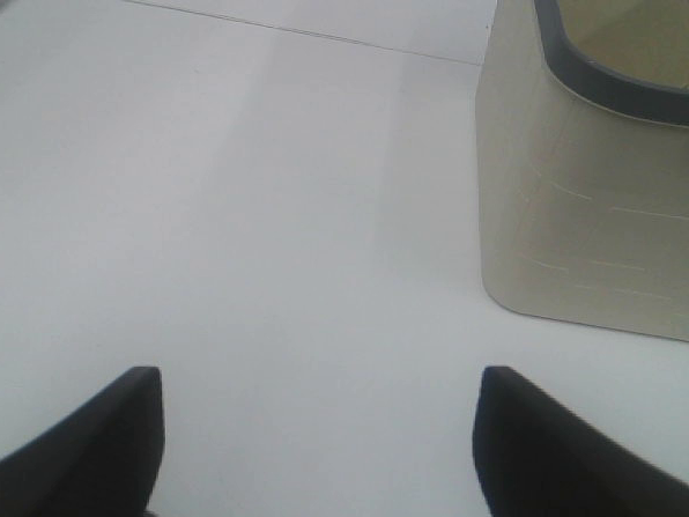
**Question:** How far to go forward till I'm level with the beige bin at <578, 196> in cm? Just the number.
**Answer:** 22.6

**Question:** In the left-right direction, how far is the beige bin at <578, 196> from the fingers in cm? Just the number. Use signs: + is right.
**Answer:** 15.6

